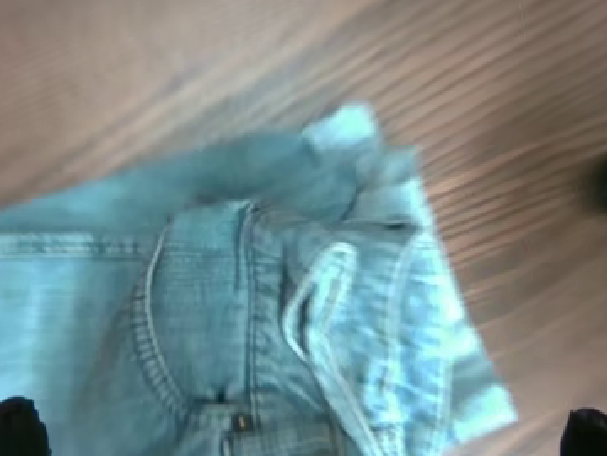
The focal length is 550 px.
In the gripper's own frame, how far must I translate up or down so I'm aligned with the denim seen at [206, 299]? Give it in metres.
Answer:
Down 0.09 m.
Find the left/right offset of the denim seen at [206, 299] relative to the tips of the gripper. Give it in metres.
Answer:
Left 0.05 m.
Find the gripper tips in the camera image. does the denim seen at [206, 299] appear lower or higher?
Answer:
Higher.
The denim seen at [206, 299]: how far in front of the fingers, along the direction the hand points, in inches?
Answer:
7 in.
